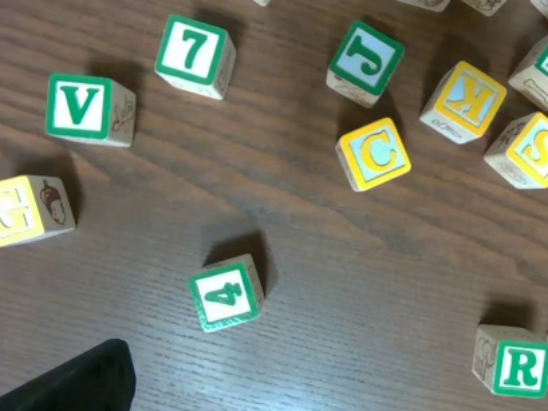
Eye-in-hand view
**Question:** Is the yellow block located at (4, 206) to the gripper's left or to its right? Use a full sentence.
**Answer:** From the hand's current position, the yellow block located at (4, 206) is to the left.

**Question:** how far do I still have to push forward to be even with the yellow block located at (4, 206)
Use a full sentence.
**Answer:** The forward offset of the yellow block located at (4, 206) from the gripper's fingertips along the approach axis is 11.8 centimetres.

